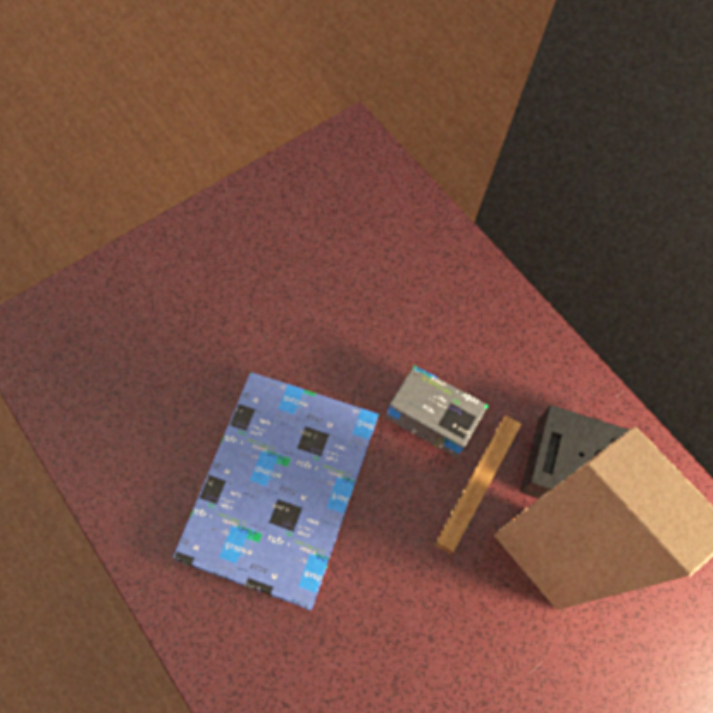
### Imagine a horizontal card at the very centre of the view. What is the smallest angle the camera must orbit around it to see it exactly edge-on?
~65°.

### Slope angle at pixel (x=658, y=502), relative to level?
~0°.

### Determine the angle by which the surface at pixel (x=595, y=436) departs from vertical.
~90°.

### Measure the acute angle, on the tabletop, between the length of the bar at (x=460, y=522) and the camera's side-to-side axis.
~60°.

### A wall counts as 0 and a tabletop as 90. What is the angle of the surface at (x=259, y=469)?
~90°.

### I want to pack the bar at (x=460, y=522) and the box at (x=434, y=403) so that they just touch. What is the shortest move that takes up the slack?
~1.9 centimetres.

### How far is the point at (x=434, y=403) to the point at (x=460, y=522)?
~10.9 centimetres.

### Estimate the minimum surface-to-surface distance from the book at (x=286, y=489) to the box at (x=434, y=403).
~0.9 centimetres.

